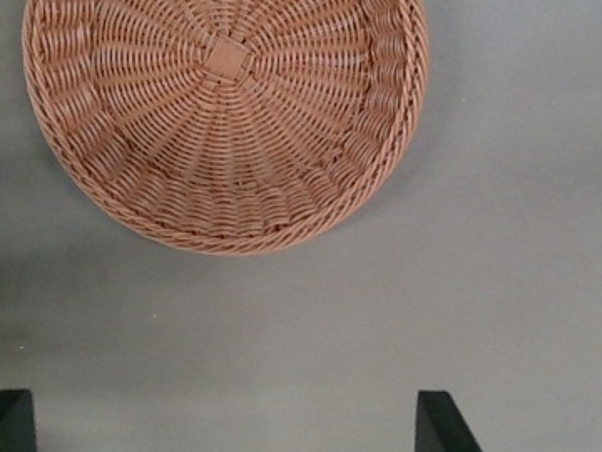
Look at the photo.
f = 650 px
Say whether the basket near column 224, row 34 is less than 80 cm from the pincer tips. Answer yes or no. yes
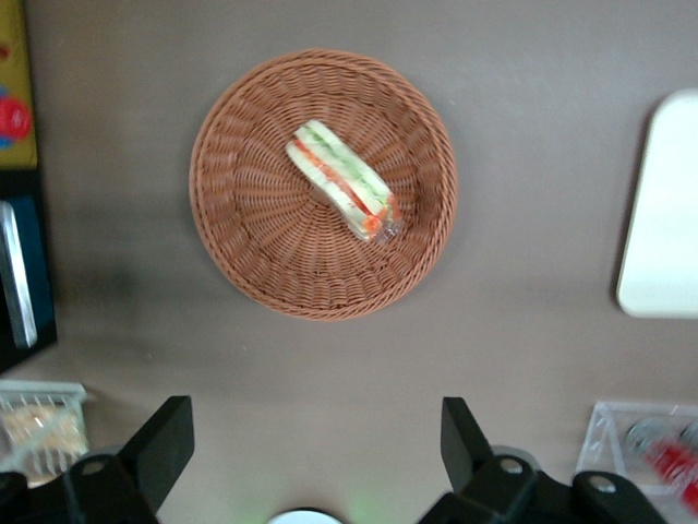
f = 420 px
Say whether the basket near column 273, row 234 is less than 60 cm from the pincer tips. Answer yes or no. yes
